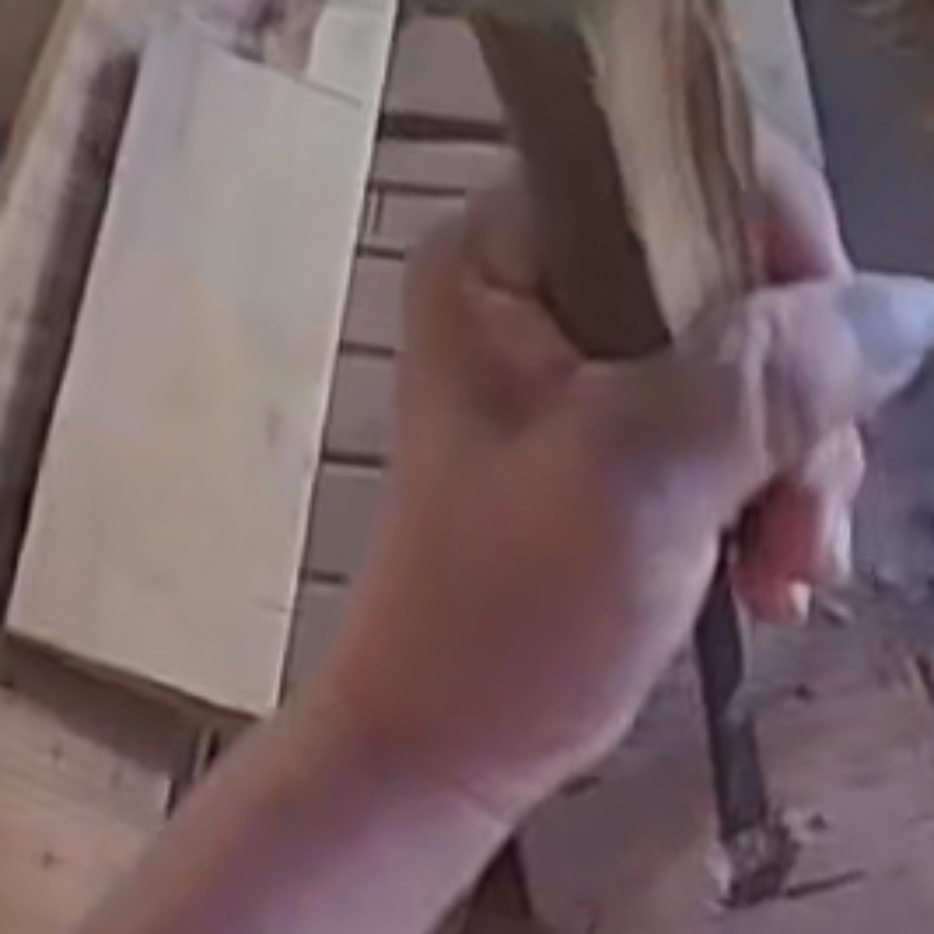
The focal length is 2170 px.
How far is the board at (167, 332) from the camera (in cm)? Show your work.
Edges: (277, 68), (136, 684)
Actual size ~ 12.8 cm
Size in the image = sqrt((277 - 136)**2 + (684 - 68)**2) = 632 px
Distance from the camera = focal length * actual size / size in the image = 2170 * 12.8 / 632 = 43.9 cm
